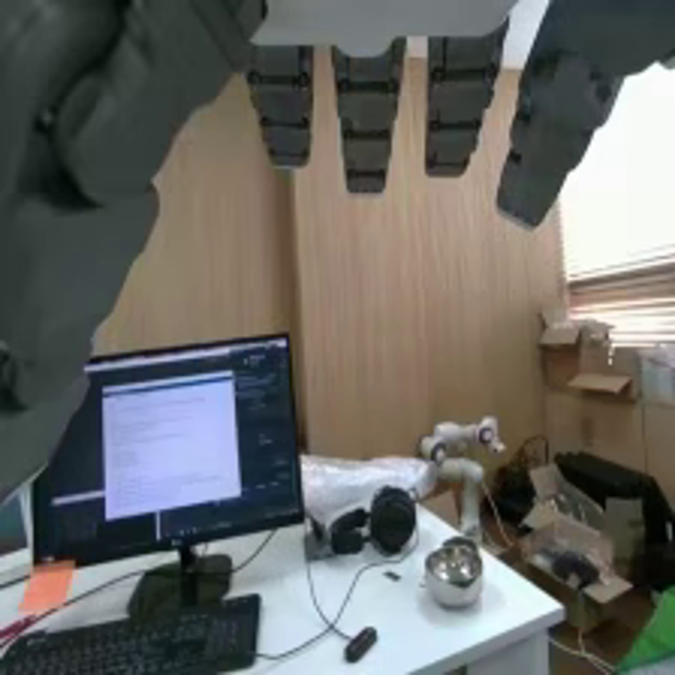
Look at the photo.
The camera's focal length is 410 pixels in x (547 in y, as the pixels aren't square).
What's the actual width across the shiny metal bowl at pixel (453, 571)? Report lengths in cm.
I'd estimate 10.0 centimeters.
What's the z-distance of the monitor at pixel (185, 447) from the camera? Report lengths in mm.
Maybe 882 millimeters.
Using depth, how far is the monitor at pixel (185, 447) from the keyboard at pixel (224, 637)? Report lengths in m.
Best guess: 0.306 meters.
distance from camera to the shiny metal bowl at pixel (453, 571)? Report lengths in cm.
Approximately 76.6 centimeters.
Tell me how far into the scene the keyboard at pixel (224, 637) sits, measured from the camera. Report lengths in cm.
70.6 centimeters, roughly.
